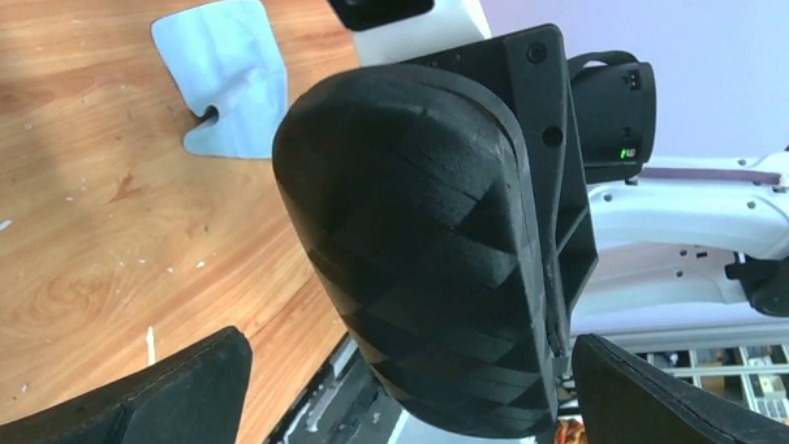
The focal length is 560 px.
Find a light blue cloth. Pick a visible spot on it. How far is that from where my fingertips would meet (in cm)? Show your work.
Where the fingertips would meet: pixel (408, 331), depth: about 14.9 cm
Light blue cloth: pixel (215, 39), depth: about 41.6 cm
Forward = object depth - fingertip depth = 41.6 - 14.9 = 26.7 cm
Right of the fingertips: about -14.5 cm
Down from the fingertips: about -18.3 cm
Straight-line distance = sqrt(forward^2 + right^2 + down^2) = sqrt(26.7^2 + (-14.5)^2 + (-18.3)^2) = 35.5 cm
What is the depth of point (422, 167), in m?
0.115
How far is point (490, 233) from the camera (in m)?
0.123
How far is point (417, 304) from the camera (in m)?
0.141
